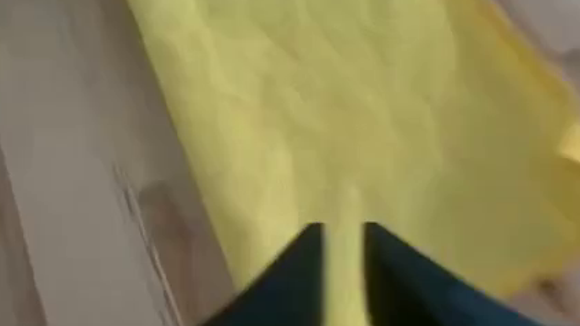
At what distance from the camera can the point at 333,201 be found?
172mm

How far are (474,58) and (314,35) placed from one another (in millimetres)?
70

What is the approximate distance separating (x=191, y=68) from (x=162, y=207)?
0.06 m

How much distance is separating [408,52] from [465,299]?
14.5 centimetres

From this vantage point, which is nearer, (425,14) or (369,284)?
(369,284)

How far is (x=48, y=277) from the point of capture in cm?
16.5

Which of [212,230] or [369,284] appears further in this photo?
[212,230]

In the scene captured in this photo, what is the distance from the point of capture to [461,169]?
175mm

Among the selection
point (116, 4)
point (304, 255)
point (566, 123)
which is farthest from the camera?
point (116, 4)

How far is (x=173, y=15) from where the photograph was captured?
19.9 centimetres

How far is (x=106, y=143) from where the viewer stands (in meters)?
0.18

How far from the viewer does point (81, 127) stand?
0.18 meters

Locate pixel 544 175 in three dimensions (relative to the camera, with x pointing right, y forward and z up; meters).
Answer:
(0.101, 0.173, -0.005)

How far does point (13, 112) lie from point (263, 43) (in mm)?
108

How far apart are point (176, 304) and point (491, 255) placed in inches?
4.62

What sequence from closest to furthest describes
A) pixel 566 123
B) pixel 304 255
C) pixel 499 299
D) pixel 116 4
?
pixel 304 255
pixel 499 299
pixel 566 123
pixel 116 4

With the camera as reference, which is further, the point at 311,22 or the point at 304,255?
the point at 311,22

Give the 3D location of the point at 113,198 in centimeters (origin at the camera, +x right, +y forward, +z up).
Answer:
(-6.8, 17.4, -1.4)

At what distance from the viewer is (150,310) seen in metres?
0.16

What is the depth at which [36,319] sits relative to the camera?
0.525ft

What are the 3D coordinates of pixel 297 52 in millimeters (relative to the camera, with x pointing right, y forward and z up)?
(3, 193, 47)

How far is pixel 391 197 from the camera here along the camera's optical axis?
0.564 feet

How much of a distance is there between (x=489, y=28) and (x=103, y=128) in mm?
171
